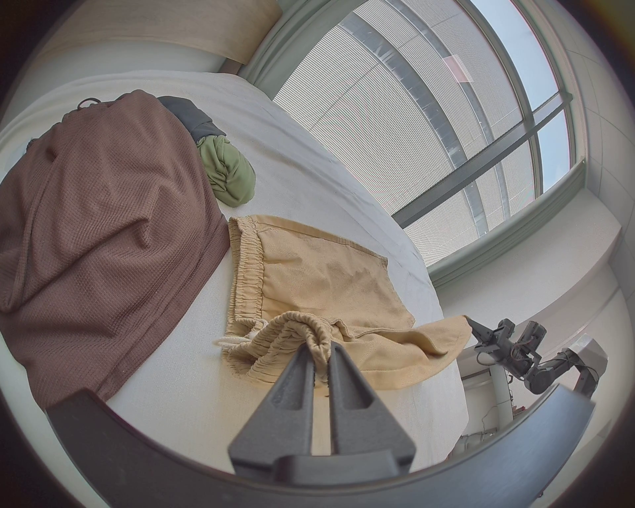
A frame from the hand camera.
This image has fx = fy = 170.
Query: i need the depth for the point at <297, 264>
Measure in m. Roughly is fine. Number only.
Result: 0.21
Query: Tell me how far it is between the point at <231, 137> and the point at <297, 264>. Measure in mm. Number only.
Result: 334
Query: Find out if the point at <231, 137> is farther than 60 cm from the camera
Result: No.
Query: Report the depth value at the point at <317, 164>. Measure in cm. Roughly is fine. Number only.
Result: 61
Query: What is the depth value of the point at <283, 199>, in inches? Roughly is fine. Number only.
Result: 13
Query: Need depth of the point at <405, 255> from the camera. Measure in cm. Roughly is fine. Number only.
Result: 89
